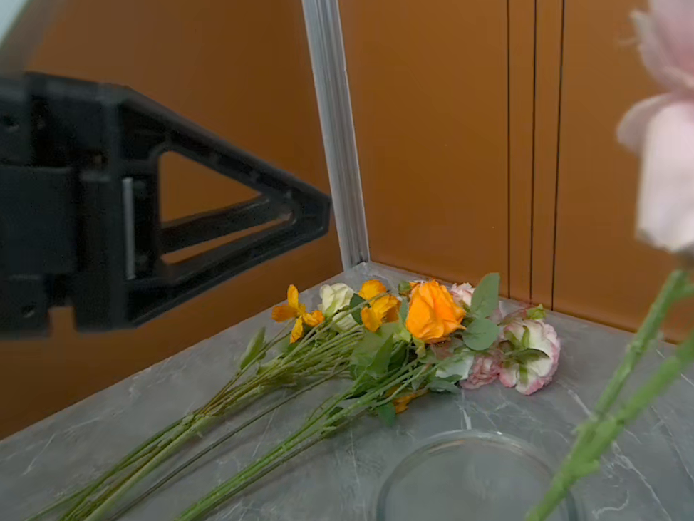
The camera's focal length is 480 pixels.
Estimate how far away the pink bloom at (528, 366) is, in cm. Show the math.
Actual size ≈ 7.5 cm
Endpoints: (526, 394), (533, 320)
Apparent size = sqrt((533 - 526)^2 + (394 - 320)^2) = 74 px
Distance = focal length * actual size / apparent size = 480 * 7.5 / 74 = 48.6 cm
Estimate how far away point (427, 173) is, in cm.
79.0
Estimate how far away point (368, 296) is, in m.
0.69
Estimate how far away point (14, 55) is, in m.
0.14
